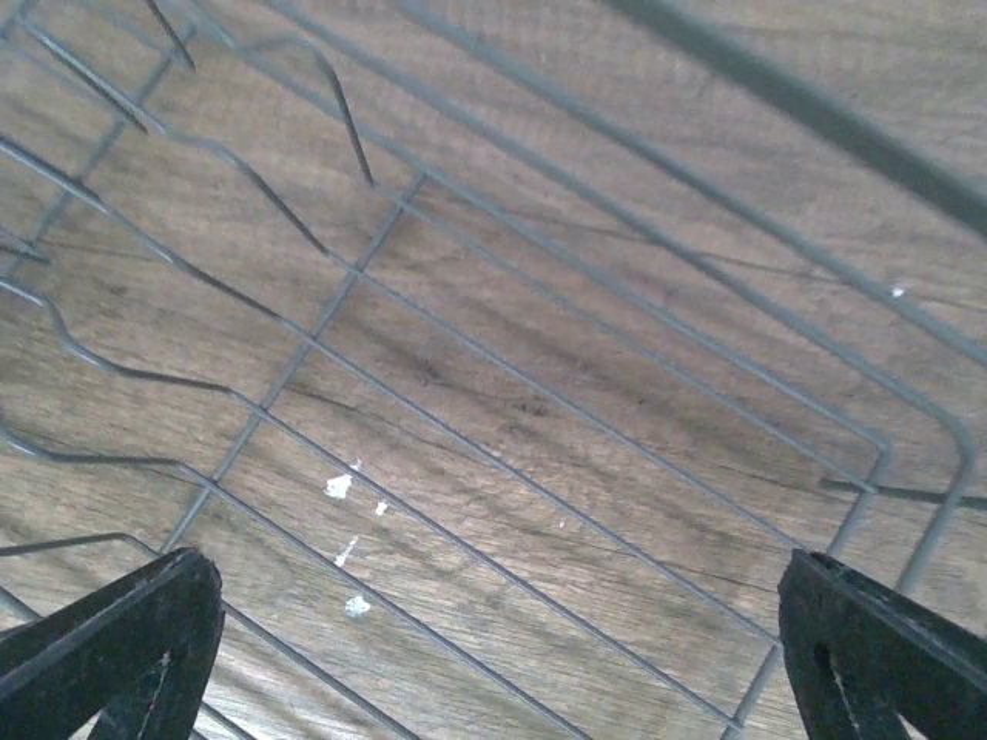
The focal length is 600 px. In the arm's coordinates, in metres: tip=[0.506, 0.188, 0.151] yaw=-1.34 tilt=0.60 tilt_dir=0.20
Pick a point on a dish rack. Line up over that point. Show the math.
Dish rack: at (170, 30)
Going straight down, the gripper lands at: (491, 520)
Error right in the image ≈ -0.135 m
Error up in the image ≈ 0.197 m
Image right, in the arm's axes = (cos(yaw), sin(yaw)) = (cos(-1.34), sin(-1.34)) = (0.229, -0.973)
Image up, in the arm's axes = (-sin(yaw), cos(yaw)) = (0.973, 0.229)
Move = error right × image right + error up × image up = -0.135 × (0.229, -0.973) + 0.197 × (0.973, 0.229) = (0.161, 0.176) m
New position = tip + move = (0.506, 0.188) + (0.161, 0.176) = (0.667, 0.364) m
Distance to move = √(0.161² + 0.176²) = 0.239 m
Already lined up (within 0.02 m)? 0.239 ≥ 0.02, so no
